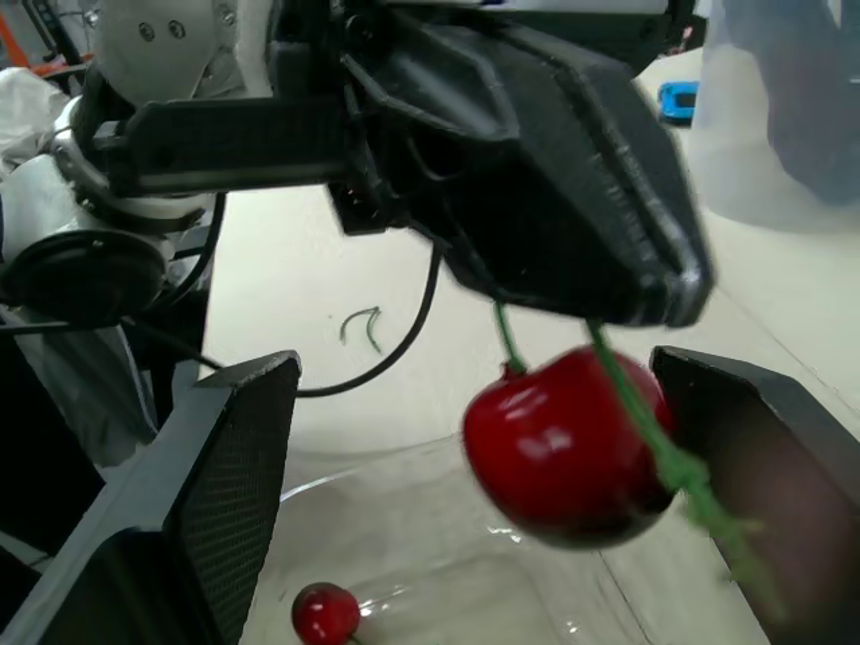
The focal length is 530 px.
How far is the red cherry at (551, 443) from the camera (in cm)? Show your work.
Actual size ≈ 3.0 cm
Edges: (512, 374), (608, 544)
Size in pixels = √((608 − 512)² + (544 − 374)²) = 195 px
Distance = focal length × actual size / size in pixels = 530 × 3.0 / 195 = 8.2 cm
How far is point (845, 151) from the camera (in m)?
0.369
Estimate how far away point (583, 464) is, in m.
0.076
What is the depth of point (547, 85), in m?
0.066
